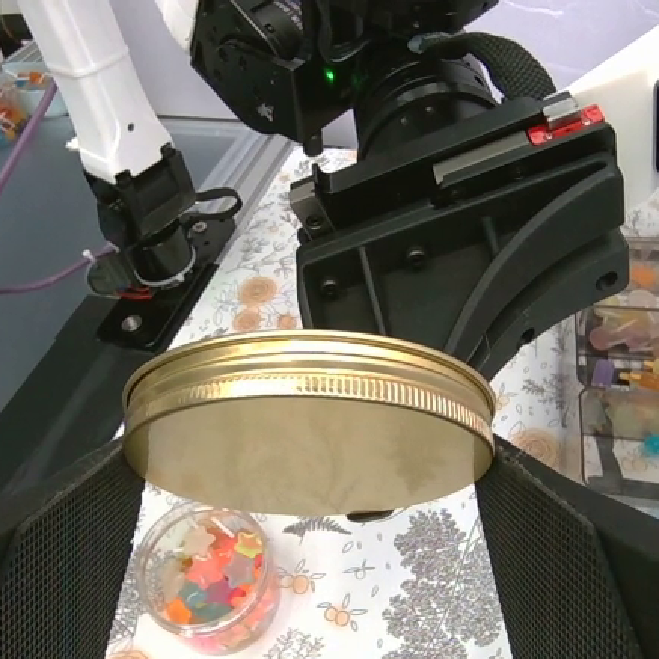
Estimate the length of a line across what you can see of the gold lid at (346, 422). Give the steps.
Actual span ≈ 7.3 cm
Endpoints: (125, 422), (490, 422)
Span in pixels = 490 - 125 = 365 px
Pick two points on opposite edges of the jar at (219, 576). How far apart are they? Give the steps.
Actual span ≈ 8.7 cm
Endpoints: (139, 588), (275, 569)
Span in pixels = √((275 - 139)² + (588 - 569)²) = 137 px
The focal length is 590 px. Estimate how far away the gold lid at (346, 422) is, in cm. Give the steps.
Distance from the camera = focal length · actual span / span in pixels = 590 · 7.3 / 365 = 11.8 cm
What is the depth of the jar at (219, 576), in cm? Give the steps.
Distance from the camera = focal length · actual span / span in pixels = 590 · 8.7 / 137 = 37.5 cm
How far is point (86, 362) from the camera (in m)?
0.563
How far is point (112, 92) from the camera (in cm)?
44.5
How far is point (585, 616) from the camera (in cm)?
8.8
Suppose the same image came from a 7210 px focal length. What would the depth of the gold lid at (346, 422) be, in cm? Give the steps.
Distance from the camera = focal length · actual span / span in pixels = 7210 · 7.3 / 365 = 144.2 cm
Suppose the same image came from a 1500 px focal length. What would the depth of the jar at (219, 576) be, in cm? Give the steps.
Distance from the camera = focal length · actual span / span in pixels = 1500 · 8.7 / 137 = 95.3 cm
